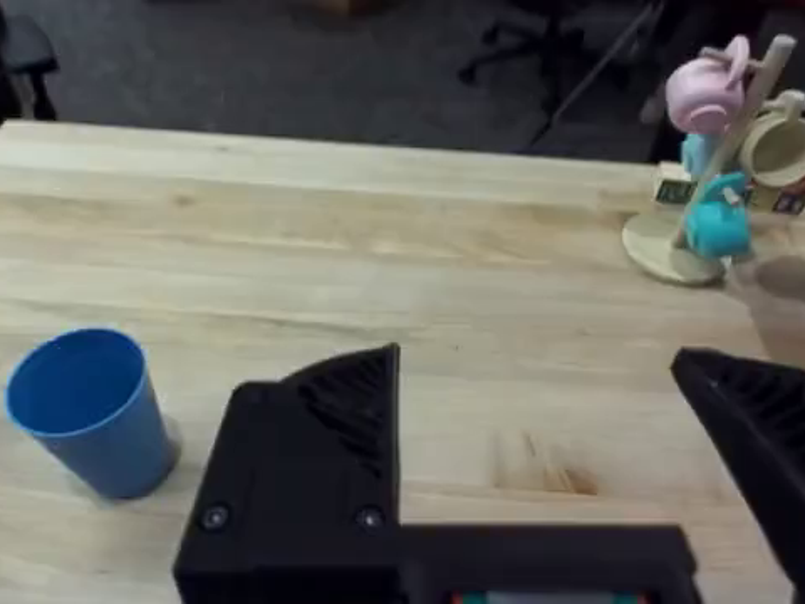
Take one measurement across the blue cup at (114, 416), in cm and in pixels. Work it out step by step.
True span ≈ 11.3 cm
Endpoints: (36, 349), (173, 466)
Apparent span = √((173 - 36)² + (466 - 349)²) = 180 px
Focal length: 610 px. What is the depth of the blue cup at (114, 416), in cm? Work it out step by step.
Depth = focal length × true span / apparent span = 610 × 11.3 / 180 = 38.3 cm
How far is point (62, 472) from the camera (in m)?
0.42
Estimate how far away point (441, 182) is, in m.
0.63
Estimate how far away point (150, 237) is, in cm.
56.7
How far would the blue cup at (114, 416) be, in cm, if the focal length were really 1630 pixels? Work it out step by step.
Depth = focal length × true span / apparent span = 1630 × 11.3 / 180 = 102.3 cm
